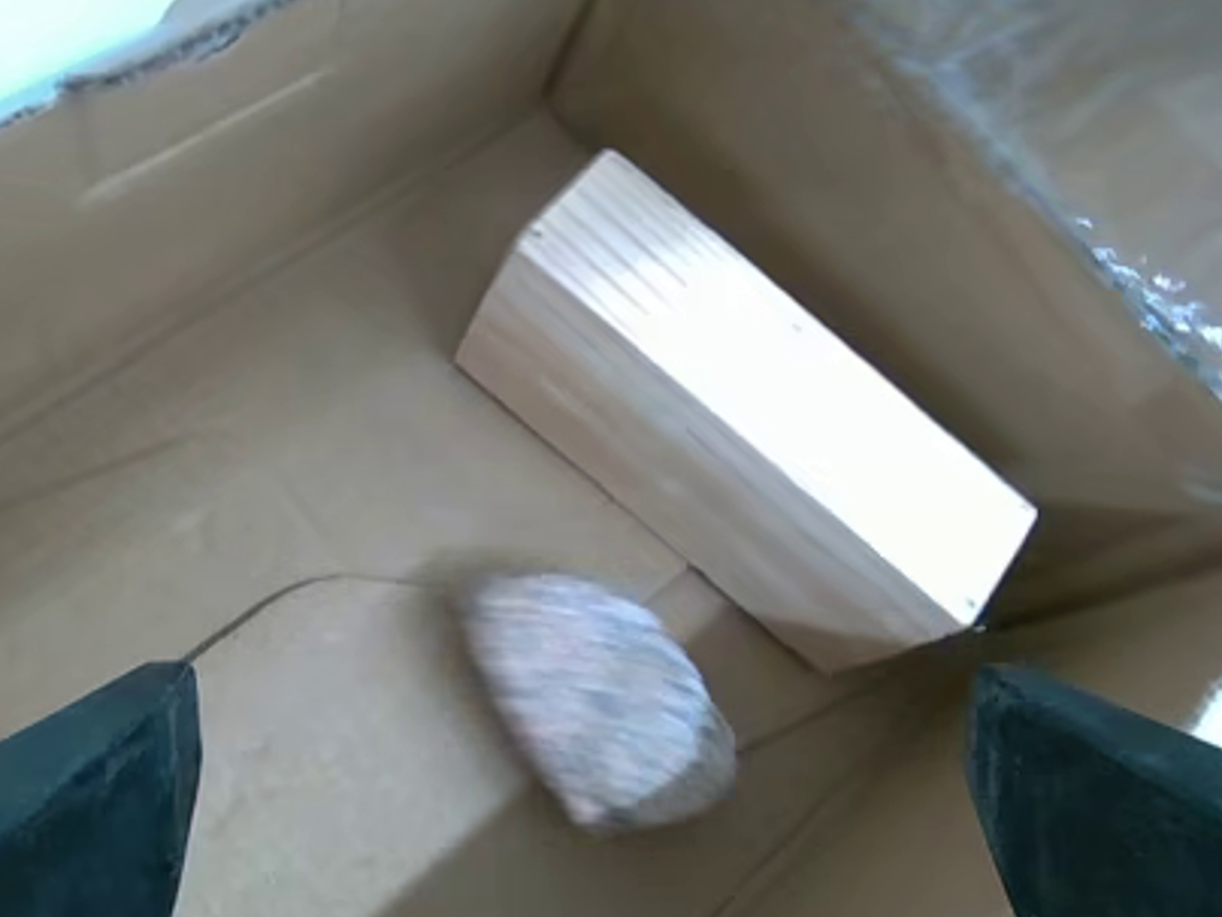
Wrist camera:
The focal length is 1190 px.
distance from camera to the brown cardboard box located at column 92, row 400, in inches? Approximately 11.2 in.
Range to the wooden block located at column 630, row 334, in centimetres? Approximately 24.9 cm.
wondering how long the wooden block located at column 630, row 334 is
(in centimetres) Approximately 12.4 cm.
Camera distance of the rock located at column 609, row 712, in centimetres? Approximately 26.3 cm.
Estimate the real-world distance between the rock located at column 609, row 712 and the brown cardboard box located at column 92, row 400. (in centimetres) Approximately 14.2 cm.
